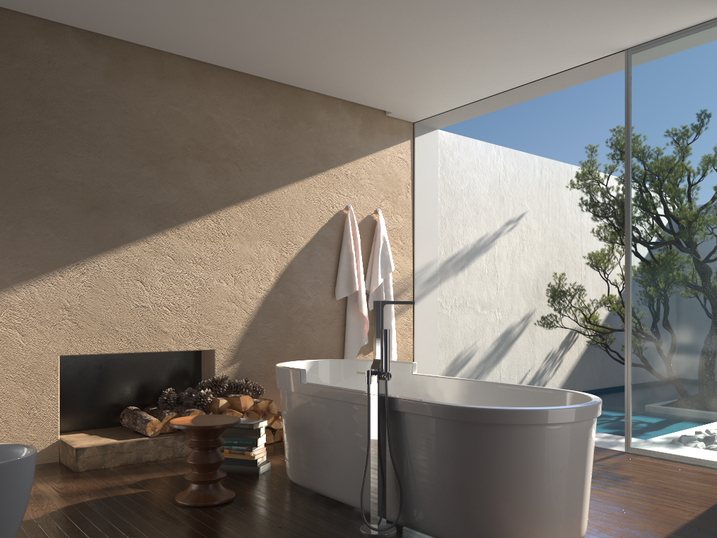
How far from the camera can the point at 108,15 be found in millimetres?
4256

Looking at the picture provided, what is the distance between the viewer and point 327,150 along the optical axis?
231 inches

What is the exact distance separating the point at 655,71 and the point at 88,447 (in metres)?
4.71

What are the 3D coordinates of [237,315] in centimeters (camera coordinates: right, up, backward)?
(-100, -39, -517)

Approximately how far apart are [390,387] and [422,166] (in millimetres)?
3122

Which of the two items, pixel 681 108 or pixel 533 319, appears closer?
pixel 681 108

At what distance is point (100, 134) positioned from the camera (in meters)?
4.59

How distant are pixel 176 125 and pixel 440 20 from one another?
2.13 metres

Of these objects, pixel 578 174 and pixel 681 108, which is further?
pixel 578 174

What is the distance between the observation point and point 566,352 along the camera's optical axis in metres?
8.09

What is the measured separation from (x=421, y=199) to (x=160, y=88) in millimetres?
2821

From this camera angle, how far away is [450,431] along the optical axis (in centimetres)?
263

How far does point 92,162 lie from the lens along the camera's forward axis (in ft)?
14.9

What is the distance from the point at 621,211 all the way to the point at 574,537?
4769 mm

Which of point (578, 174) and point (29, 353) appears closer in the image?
point (29, 353)

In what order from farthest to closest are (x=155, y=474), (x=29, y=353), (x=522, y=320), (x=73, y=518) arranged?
1. (x=522, y=320)
2. (x=29, y=353)
3. (x=155, y=474)
4. (x=73, y=518)

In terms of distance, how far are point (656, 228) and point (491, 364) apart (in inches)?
119

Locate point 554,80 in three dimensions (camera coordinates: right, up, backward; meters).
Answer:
(1.65, 1.58, -5.40)

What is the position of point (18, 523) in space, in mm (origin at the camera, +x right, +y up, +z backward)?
(-1420, -1059, -2537)

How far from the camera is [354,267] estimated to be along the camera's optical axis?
580 centimetres

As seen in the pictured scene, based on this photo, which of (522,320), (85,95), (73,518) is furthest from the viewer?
(522,320)

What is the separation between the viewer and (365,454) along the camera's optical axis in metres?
2.84

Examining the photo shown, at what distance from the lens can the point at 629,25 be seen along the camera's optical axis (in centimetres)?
441
